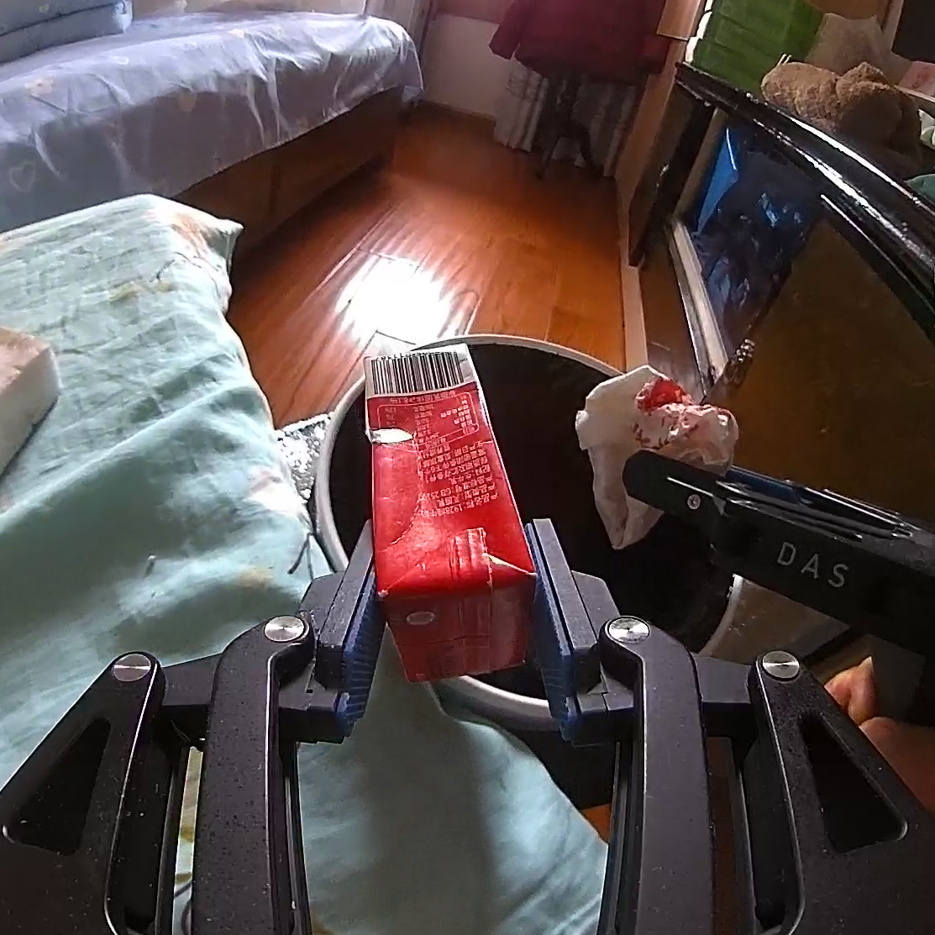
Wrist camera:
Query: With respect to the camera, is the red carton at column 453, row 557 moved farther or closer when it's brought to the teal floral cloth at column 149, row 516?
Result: farther
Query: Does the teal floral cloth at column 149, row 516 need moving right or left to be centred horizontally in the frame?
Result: right
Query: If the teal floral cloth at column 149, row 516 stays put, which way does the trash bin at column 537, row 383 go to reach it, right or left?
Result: left
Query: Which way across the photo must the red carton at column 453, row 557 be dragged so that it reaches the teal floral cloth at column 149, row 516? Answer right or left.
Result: left
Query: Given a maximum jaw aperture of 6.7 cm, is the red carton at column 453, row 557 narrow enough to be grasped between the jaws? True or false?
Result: true
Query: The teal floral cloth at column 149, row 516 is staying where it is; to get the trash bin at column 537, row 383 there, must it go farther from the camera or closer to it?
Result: closer
